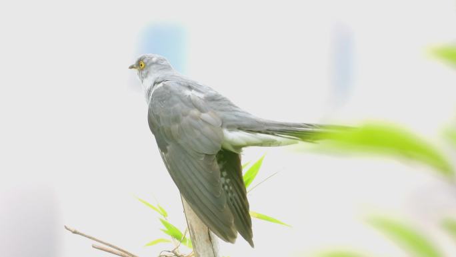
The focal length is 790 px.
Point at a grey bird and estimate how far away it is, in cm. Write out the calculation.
Position in the image: (209, 144)
Edge pixels: (145, 54), (251, 244)
Span in pixels = sqrt((251 - 145)**2 + (244 - 54)**2) = 218 px
Actual span ~ 29.0 cm
Distance = focal length * actual span / span in pixels = 790 * 29.0 / 218 = 105.1 cm
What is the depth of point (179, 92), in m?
1.148
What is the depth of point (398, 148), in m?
0.472
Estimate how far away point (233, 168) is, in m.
1.056
